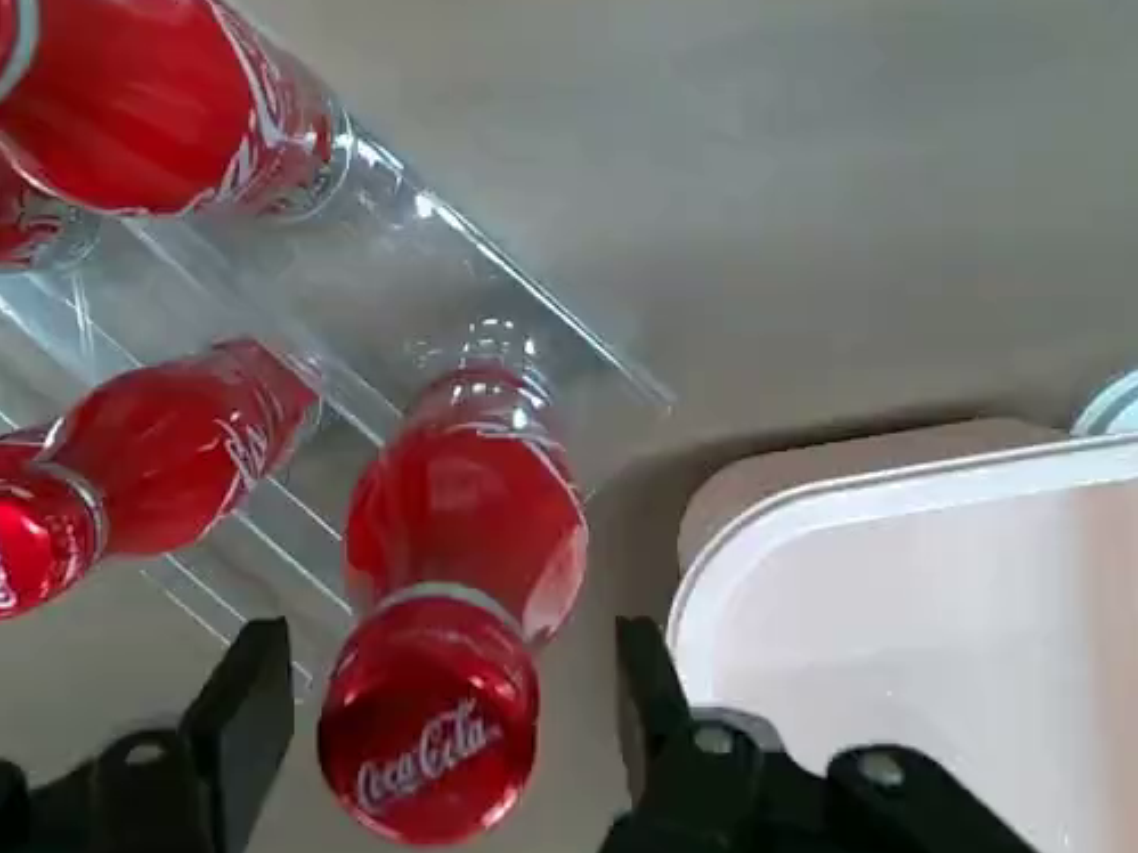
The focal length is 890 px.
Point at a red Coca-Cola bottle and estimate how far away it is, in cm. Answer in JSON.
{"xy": [466, 521], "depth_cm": 15.3}
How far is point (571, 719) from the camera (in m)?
0.459
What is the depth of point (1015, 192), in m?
0.422
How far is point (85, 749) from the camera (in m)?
0.469
